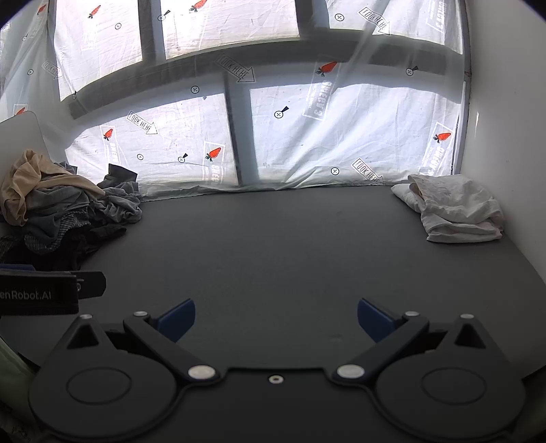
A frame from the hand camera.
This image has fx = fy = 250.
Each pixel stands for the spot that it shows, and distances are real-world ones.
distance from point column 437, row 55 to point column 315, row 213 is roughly 70.4 cm
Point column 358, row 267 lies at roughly 53.3 cm from the camera.
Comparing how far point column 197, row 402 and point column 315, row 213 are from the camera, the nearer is point column 197, row 402.
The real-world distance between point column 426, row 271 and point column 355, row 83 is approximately 59.7 cm.
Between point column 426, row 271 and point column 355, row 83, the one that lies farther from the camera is point column 355, row 83.
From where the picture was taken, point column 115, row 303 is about 48.4 cm away.
